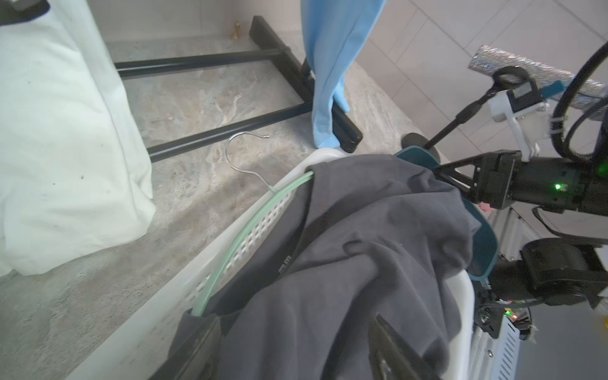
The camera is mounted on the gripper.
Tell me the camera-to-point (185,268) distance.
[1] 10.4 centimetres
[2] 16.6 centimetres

[2]

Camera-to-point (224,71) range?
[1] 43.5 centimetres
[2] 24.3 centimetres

[1]

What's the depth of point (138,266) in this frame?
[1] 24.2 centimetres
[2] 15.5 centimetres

[1]

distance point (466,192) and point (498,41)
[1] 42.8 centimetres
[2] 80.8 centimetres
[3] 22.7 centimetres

[1]

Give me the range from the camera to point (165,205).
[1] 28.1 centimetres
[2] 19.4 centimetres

[1]

